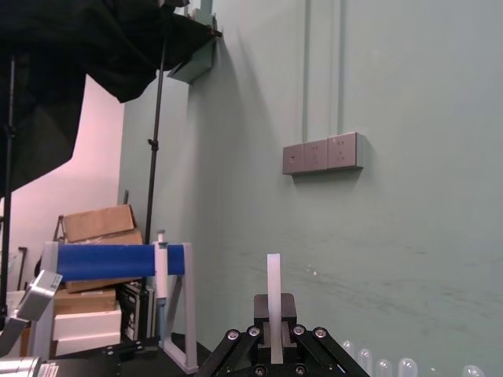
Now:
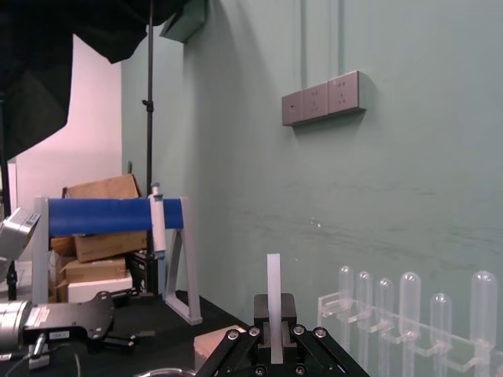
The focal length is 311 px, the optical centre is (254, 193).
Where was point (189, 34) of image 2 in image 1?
[196, 76]
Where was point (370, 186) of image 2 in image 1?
[365, 240]
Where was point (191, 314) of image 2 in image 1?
[187, 362]
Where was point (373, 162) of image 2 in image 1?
[369, 218]
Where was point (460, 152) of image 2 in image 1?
[450, 217]
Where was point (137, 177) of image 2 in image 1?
[133, 208]
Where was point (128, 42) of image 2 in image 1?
[138, 83]
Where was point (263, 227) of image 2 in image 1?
[259, 269]
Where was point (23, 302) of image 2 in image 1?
[35, 359]
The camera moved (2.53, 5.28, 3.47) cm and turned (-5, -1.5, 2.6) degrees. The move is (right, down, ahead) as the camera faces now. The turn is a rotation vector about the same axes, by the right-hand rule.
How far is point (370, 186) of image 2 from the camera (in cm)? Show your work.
Same point in image 1: (365, 240)
Lens distortion: small
Corrected for the turn = (365, 240) rotated by (5, 1.5, -2.6) degrees = (375, 208)
Disparity in y = 208 - 186 = 22 px
Pixels from centre = 208 - 193 = 15 px
Depth = (focal length * move down - pixels from centre * move ahead) / disparity = (311 * 5.28 - 15 * 3.47) / 22 = (1642.08 - 52.05) / 22 = 1590.03 / 22 = 72.3 cm
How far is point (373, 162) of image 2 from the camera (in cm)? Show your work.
Same point in image 1: (369, 218)
Lens distortion: small
Corrected for the turn = (369, 218) rotated by (5, 1.5, -2.6) degrees = (378, 185)
Disparity in y = 185 - 162 = 23 px
Pixels from centre = 185 - 193 = -8 px
Depth = (focal length * move down - pixels from centre * move ahead) / disparity = (311 * 5.28 - (-8) * 3.47) / 23 = (1642.08 - (-27.76)) / 23 = 1669.84 / 23 = 72.6 cm
